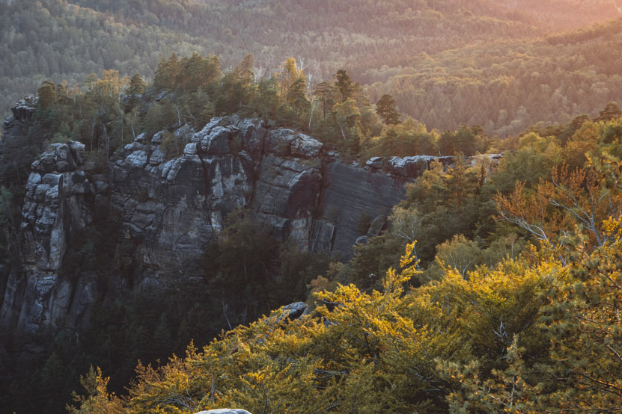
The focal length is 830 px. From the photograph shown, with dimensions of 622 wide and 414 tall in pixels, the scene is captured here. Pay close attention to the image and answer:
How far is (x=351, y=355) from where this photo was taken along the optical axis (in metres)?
25.1

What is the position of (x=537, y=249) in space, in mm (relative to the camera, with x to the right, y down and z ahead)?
(8016, 1486, 29289)

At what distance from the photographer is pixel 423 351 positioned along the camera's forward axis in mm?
21610

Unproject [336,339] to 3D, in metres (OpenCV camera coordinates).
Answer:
(0.82, 4.16, 26.20)

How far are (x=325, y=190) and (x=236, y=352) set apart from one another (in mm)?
48771

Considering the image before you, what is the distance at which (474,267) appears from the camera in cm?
3223

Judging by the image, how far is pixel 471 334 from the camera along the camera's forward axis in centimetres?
2290

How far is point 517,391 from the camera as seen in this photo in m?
14.9

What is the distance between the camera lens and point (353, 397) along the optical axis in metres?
20.9

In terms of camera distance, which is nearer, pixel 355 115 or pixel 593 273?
pixel 593 273

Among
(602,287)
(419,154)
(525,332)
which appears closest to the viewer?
(602,287)

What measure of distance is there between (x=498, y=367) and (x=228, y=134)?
2300 inches

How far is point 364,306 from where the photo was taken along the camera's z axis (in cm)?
2573

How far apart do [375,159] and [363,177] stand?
76.4 inches

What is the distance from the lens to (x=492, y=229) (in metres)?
49.7

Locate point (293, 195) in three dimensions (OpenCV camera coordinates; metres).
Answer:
(-1.51, -1.08, 75.65)

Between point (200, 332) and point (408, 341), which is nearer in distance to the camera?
point (408, 341)

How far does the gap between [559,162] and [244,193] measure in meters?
36.6

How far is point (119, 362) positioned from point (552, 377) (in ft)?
214

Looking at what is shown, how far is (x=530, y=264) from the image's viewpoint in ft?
93.8

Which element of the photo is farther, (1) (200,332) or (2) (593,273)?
(1) (200,332)

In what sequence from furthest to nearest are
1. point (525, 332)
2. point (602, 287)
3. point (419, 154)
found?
point (419, 154) → point (525, 332) → point (602, 287)

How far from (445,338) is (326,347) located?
5.30 metres
